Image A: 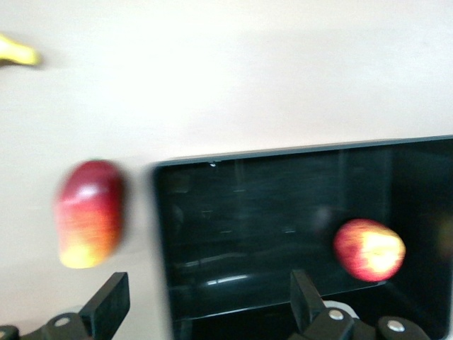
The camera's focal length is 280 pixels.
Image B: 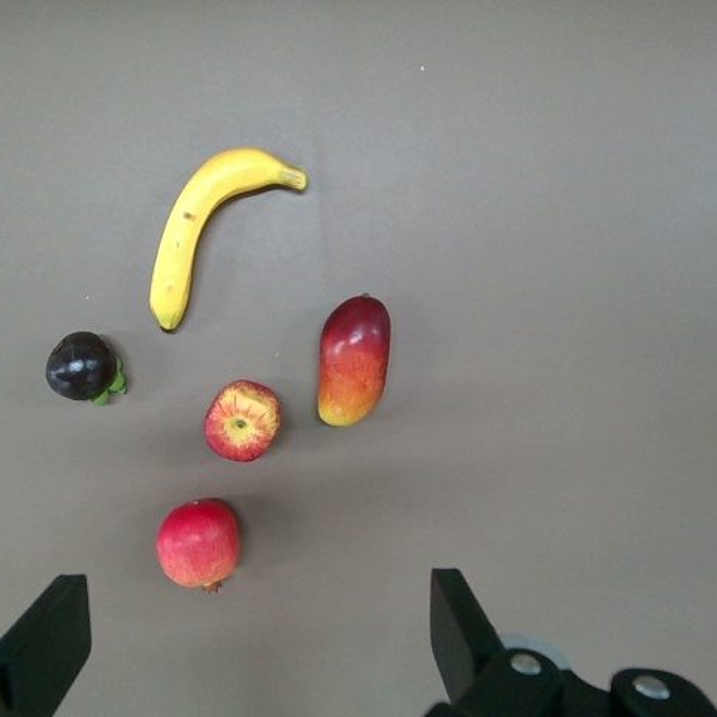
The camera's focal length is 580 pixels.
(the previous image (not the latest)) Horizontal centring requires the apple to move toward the left.
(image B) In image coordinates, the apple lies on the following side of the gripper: left.
